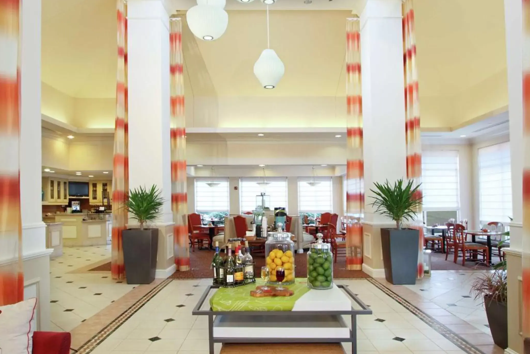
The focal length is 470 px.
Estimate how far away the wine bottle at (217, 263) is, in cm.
381.6
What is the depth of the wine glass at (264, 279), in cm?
381.8
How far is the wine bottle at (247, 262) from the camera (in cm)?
381.2
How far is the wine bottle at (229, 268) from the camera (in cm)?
373.0
